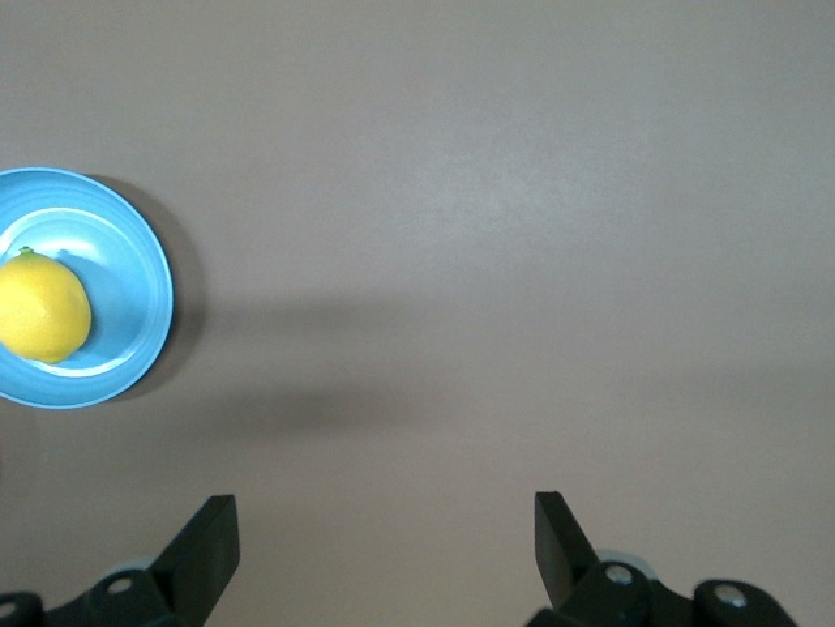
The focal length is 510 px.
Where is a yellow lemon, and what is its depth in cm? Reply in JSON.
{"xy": [43, 307], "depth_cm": 37.7}
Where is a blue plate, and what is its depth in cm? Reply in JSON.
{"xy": [132, 301], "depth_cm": 42.7}
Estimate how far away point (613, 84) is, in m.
0.43
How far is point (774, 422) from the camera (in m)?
0.47
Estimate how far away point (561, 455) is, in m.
0.47
